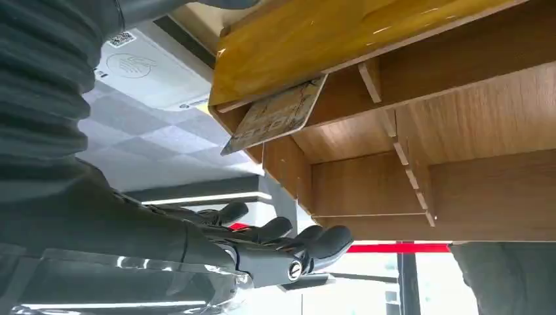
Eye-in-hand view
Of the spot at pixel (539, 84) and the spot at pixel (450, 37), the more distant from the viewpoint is the spot at pixel (539, 84).
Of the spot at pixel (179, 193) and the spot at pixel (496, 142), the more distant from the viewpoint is the spot at pixel (179, 193).
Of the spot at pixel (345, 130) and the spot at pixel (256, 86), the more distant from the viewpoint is the spot at pixel (345, 130).
